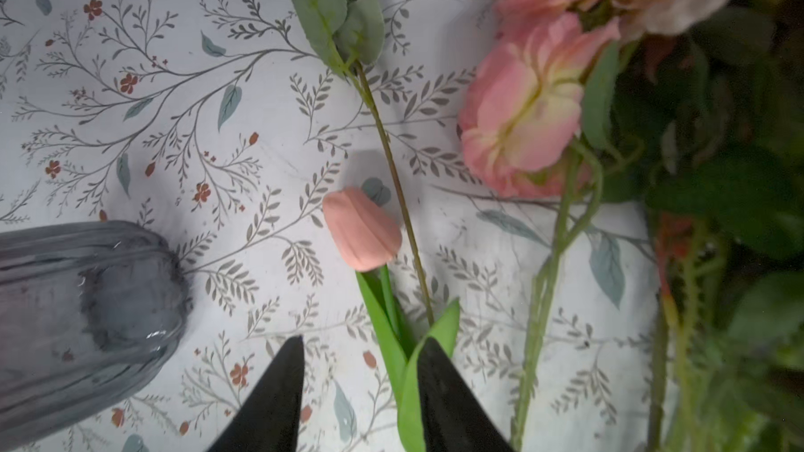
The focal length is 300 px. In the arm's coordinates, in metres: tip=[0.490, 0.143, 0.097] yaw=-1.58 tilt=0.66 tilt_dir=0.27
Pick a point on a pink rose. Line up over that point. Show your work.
Pink rose: at (518, 119)
Going straight down, the gripper lands at: (386, 304)
Gap right in the picture: about 0.063 m
Gap up in the picture: about 0.079 m
Picture right, in the arm's axes = (cos(yaw), sin(yaw)) = (cos(-1.58), sin(-1.58)) = (-0.009, -1.000)
Picture up, in the arm's axes = (-sin(yaw), cos(yaw)) = (1.000, -0.009)
Move = gap right * picture right + gap up * picture up = 0.063 * (-0.009, -1.000) + 0.079 * (1.000, -0.009) = (0.078, -0.064) m
Target = tip + move = (0.490, 0.143) + (0.078, -0.064) = (0.568, 0.079) m
Length of the move = sqrt(0.078^2 + (-0.064)^2) = 0.101 m
Lined up before the move (within 0.02 m)? 0.101 >= 0.02, so no
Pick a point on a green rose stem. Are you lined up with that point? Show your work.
Green rose stem: at (364, 89)
Going straight down, the gripper lands at: (386, 304)
Gap right in the picture: about -0.009 m
Gap up in the picture: about 0.114 m
Picture right, in the arm's axes = (cos(yaw), sin(yaw)) = (cos(-1.58), sin(-1.58)) = (-0.009, -1.000)
Picture up, in the arm's axes = (-sin(yaw), cos(yaw)) = (1.000, -0.009)
Move = gap right * picture right + gap up * picture up = -0.009 * (-0.009, -1.000) + 0.114 * (1.000, -0.009) = (0.114, 0.008) m
Target = tip + move = (0.490, 0.143) + (0.114, 0.008) = (0.604, 0.151) m
Length of the move = sqrt(0.114^2 + 0.008^2) = 0.114 m
Lined up (within 0.02 m)? 0.114 >= 0.02, so no
